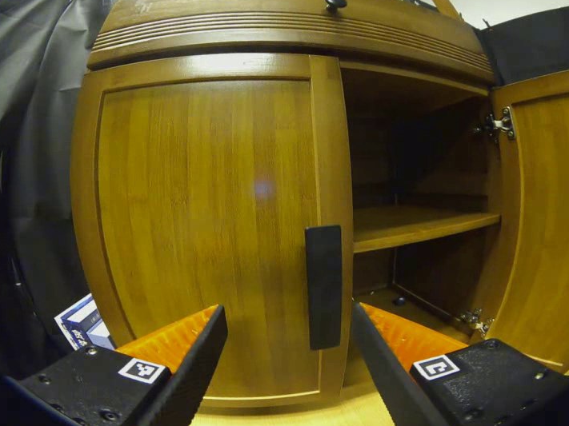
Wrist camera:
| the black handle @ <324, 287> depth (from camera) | 20.2cm. |
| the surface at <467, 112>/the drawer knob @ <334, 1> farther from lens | The surface at <467, 112>. |
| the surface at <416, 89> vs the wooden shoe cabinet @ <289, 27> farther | The surface at <416, 89>. |
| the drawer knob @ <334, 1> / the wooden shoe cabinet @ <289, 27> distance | 7.1cm. |
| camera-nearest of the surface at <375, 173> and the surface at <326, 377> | The surface at <326, 377>. |
